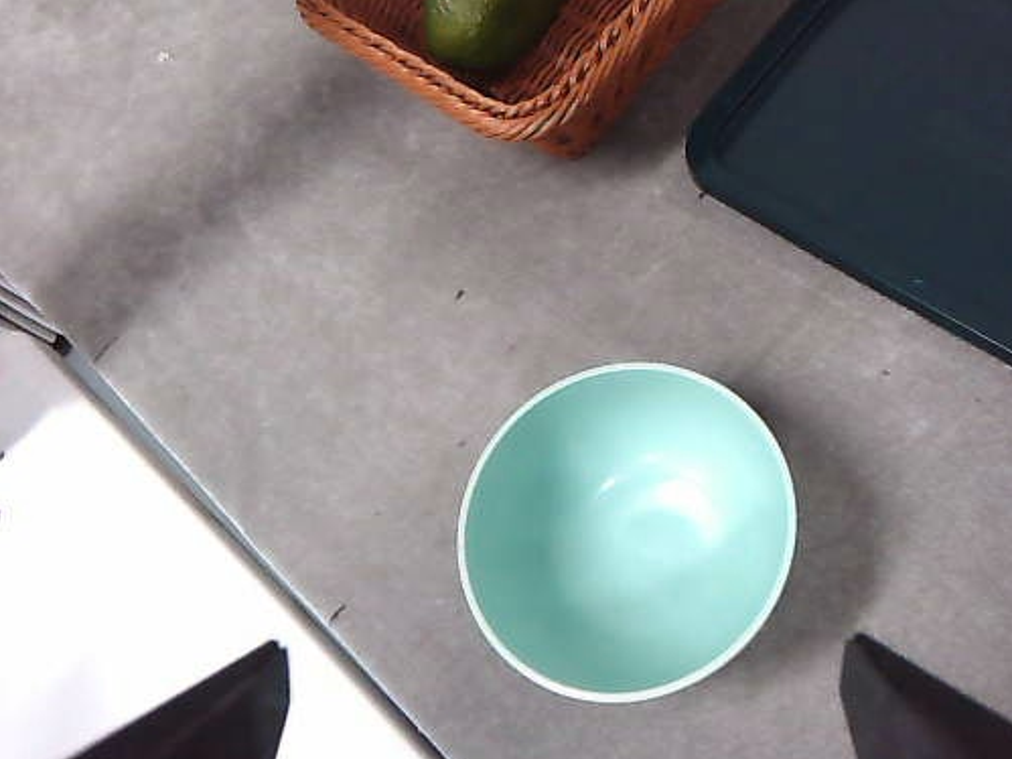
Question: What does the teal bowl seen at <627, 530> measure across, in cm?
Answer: It measures about 11.7 cm.

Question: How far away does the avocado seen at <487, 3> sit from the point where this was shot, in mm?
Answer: Estimated at 417 mm.

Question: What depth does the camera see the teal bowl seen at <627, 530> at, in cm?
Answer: 36.4 cm, roughly.

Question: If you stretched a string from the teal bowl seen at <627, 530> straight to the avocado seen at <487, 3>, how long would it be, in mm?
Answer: ~249 mm

